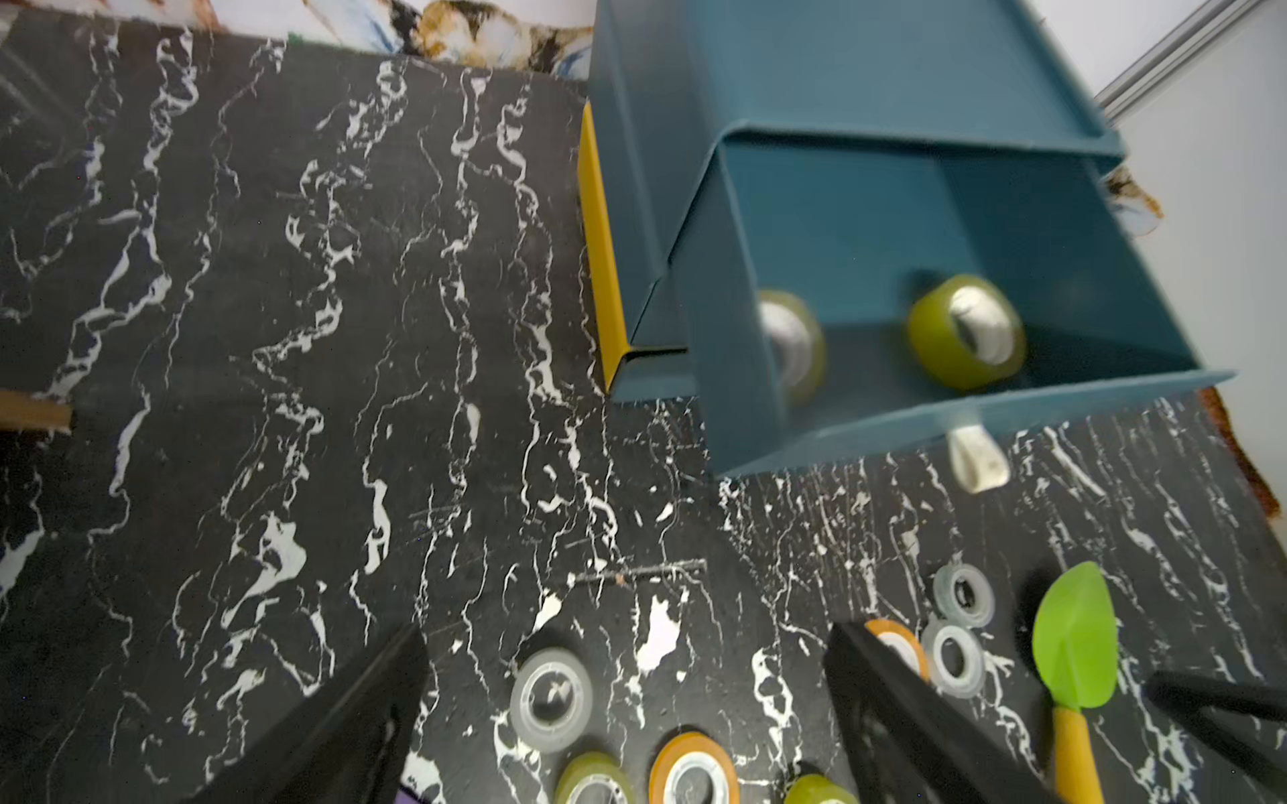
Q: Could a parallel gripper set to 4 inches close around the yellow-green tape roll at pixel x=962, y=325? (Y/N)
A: Y
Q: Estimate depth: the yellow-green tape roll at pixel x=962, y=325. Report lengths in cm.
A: 22.5
